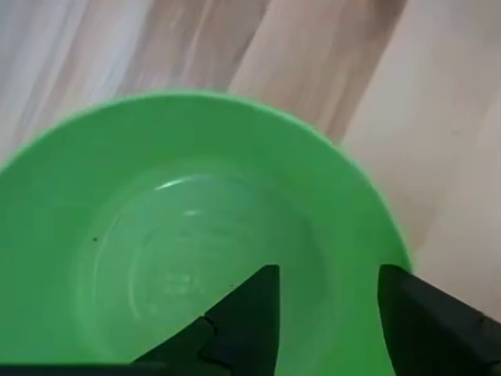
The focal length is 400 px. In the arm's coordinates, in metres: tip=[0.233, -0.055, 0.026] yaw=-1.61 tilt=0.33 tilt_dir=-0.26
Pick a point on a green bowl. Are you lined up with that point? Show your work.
Green bowl: pixel (132, 248)
Going straight down, the gripper lands at: (317, 268)
Error right in the image: about -0.064 m
Error up in the image: about 0.007 m
Image right, in the arm's axes = (cos(yaw), sin(yaw)) = (cos(-1.61), sin(-1.61)) = (-0.039, -0.999)
Image up, in the arm's axes = (-sin(yaw), cos(yaw)) = (0.999, -0.039)
Move = error right * image right + error up * image up = -0.064 * (-0.039, -0.999) + 0.007 * (0.999, -0.039) = (0.009, 0.064) m
Goal = tip + move = (0.233, -0.055) + (0.009, 0.064) = (0.242, 0.009) m
Distance to move = sqrt(0.009^2 + 0.064^2) = 0.065 m
Lined up (within 0.02 m)? 0.065 >= 0.02, so no
